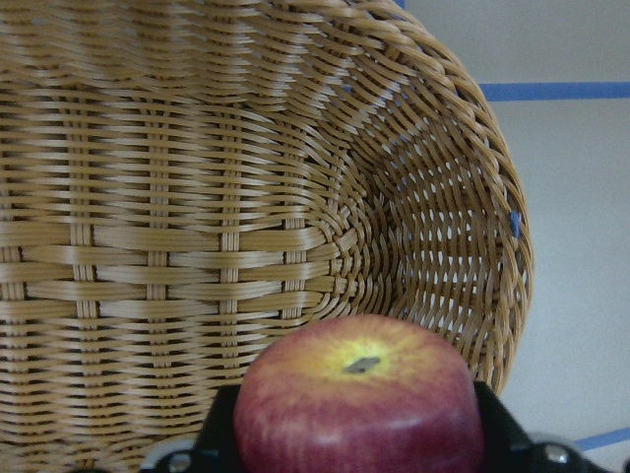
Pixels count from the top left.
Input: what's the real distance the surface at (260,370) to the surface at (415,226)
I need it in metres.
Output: Around 0.136 metres
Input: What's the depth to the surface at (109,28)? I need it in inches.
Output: Around 7.0 inches
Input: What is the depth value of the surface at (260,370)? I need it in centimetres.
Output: Around 13.9 centimetres
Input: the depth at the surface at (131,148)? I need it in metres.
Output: Around 0.213 metres
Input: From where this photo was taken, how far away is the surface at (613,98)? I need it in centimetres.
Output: Around 29.7 centimetres
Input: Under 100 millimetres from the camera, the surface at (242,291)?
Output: No
